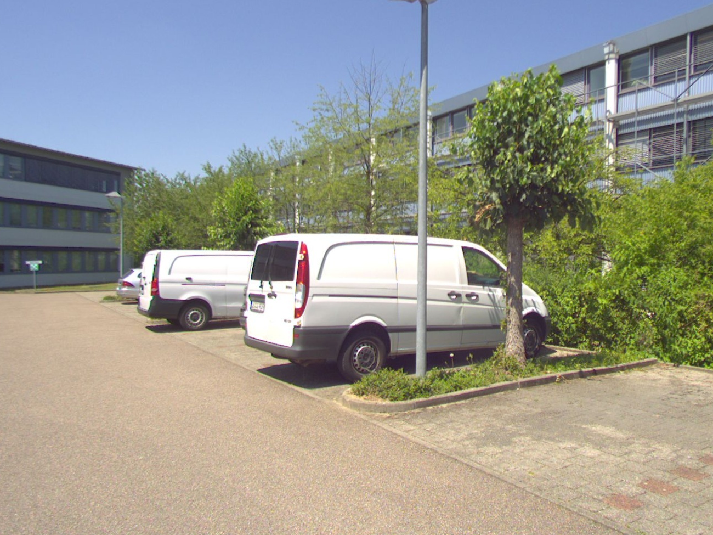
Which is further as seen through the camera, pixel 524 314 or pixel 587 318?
pixel 587 318

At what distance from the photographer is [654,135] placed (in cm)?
1982

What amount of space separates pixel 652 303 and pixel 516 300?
3167 millimetres

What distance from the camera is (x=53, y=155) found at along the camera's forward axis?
43.1m

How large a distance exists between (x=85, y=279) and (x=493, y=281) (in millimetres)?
44882

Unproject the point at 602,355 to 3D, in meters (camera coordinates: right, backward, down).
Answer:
(3.61, -7.73, 1.26)

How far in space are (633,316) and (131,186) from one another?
38.9 meters

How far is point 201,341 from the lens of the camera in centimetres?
1154

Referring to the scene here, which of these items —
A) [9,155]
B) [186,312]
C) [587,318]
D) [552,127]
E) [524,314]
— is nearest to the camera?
[552,127]

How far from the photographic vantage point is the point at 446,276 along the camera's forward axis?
7.69 meters

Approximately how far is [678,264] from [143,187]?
38.1 meters

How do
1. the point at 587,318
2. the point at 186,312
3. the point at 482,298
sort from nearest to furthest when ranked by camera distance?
the point at 482,298, the point at 587,318, the point at 186,312

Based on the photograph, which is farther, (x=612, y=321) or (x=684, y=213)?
(x=684, y=213)

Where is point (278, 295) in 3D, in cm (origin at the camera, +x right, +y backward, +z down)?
(-95, -690, 33)

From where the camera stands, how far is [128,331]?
44.7ft

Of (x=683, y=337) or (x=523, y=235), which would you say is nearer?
(x=523, y=235)

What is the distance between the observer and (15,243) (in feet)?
133

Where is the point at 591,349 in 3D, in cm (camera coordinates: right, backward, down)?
(410, -921, 139)

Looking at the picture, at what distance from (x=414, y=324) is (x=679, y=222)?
588 cm

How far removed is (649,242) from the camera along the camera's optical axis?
31.7ft

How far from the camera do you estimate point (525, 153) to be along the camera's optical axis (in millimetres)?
6321

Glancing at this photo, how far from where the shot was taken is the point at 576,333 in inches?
362

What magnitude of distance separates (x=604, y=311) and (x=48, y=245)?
43.5 meters
